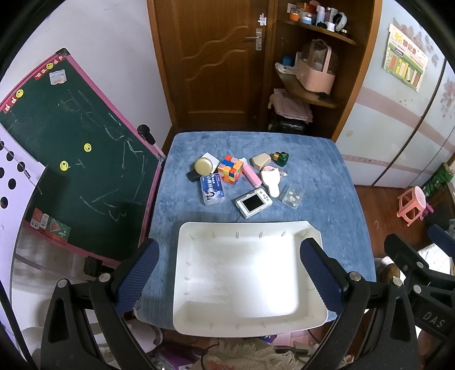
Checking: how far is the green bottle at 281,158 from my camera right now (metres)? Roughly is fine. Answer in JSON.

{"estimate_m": 0.53}

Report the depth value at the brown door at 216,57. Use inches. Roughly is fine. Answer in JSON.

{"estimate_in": 41}

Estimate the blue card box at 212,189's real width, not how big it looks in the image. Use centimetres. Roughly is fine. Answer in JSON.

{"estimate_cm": 6}

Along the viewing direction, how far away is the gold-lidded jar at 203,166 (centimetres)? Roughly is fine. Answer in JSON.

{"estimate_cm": 48}

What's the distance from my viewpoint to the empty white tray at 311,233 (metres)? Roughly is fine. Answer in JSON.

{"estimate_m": 0.37}

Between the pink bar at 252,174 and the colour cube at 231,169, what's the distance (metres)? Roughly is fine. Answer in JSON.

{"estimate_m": 0.07}

